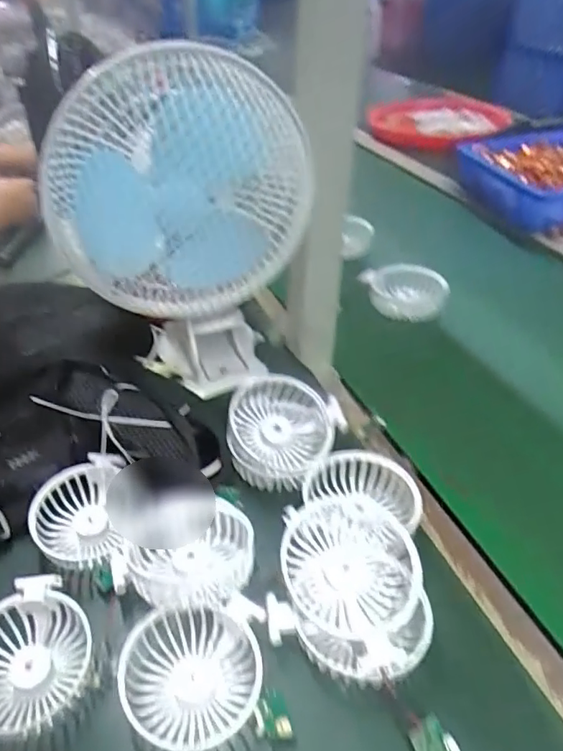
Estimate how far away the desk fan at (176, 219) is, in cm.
50.9
